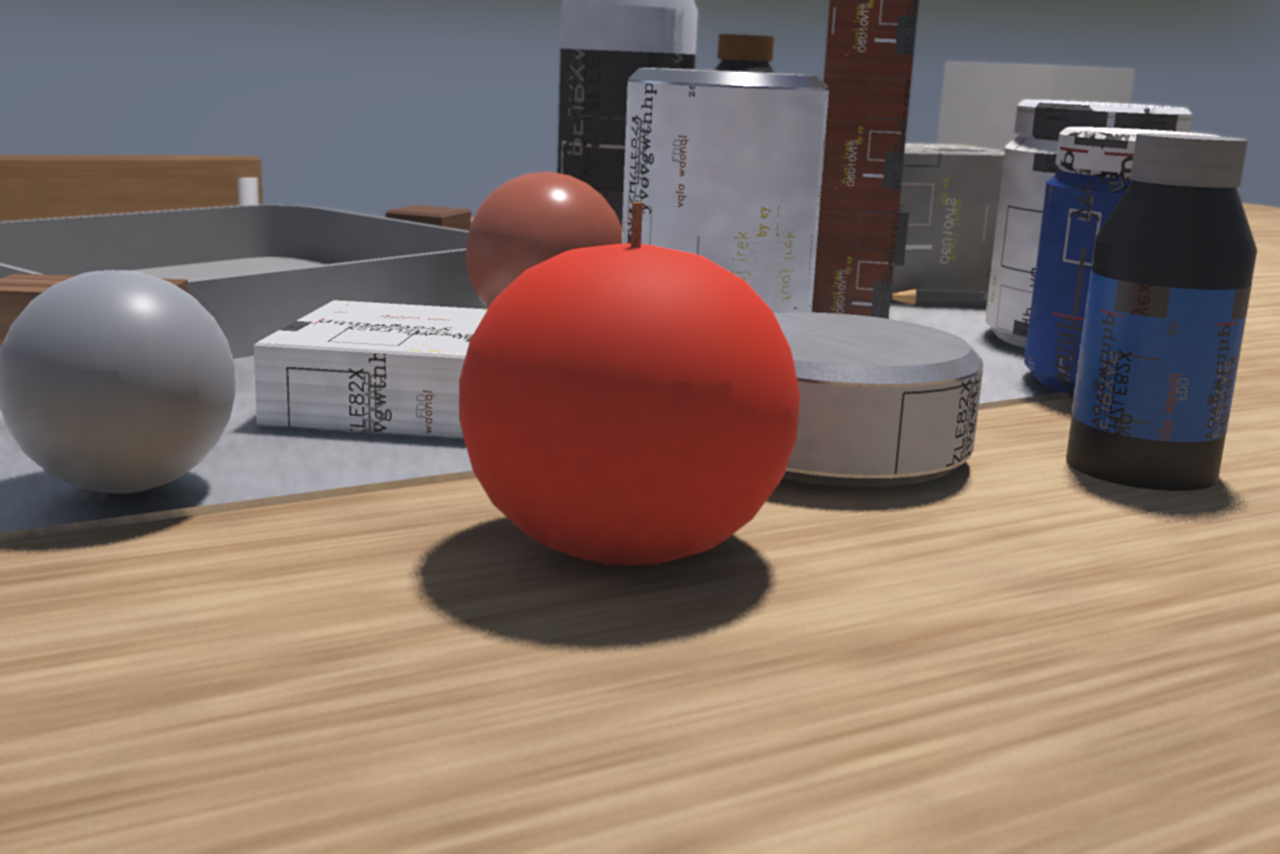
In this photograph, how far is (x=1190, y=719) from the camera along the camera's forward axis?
247 millimetres

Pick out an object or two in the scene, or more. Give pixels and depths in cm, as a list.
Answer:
- box (366, 370): 39.3 cm
- can (880, 400): 35.7 cm

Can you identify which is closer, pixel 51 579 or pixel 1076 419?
pixel 51 579

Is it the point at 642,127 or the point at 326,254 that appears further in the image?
the point at 326,254

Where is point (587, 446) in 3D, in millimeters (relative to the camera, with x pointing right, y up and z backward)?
(-11, -4, -272)

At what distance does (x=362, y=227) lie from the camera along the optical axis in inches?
26.34

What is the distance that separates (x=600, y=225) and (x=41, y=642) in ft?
1.015

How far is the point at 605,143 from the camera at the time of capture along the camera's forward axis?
588mm

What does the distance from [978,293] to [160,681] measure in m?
0.493

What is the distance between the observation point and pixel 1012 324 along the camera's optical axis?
562 mm

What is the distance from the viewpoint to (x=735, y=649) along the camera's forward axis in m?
0.268

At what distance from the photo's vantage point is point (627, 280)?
0.281 metres

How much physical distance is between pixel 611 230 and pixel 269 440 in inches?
7.49

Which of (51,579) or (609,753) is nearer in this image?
(609,753)

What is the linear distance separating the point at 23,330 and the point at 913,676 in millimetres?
221

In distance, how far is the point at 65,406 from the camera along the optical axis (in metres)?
0.306

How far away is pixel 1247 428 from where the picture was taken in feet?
1.500

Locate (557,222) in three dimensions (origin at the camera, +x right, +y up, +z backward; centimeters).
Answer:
(-3.2, 8.0, -51.3)
